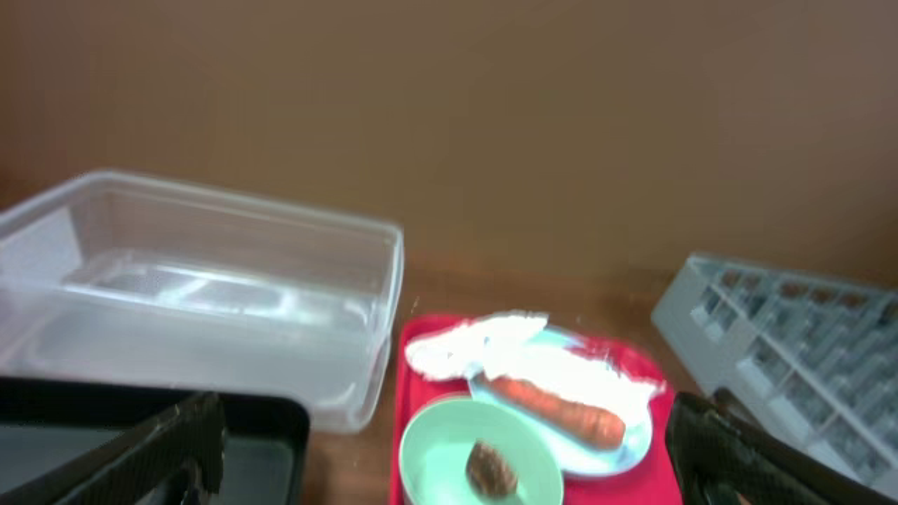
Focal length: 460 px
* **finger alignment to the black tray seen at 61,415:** left by 278 millimetres, then down by 174 millimetres
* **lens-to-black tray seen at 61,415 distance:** 323 millimetres
